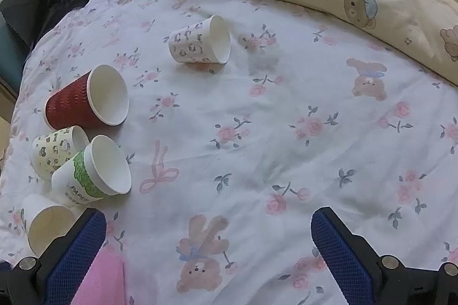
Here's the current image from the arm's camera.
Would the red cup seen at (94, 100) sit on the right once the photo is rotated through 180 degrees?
Yes.

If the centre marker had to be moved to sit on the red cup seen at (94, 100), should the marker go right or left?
Left.

